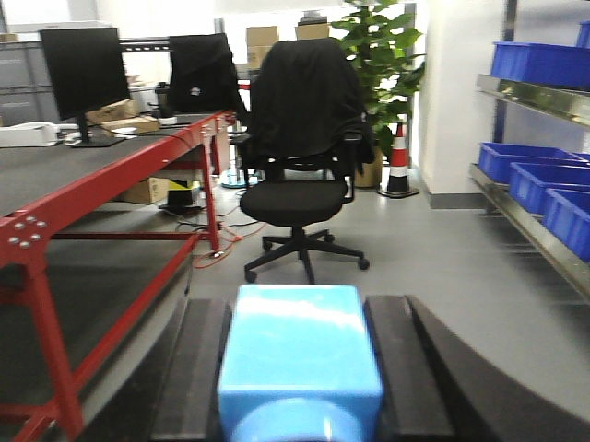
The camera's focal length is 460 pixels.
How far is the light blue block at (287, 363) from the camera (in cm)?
8.5
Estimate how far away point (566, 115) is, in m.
1.64
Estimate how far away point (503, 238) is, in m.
2.50
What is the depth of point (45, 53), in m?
1.58
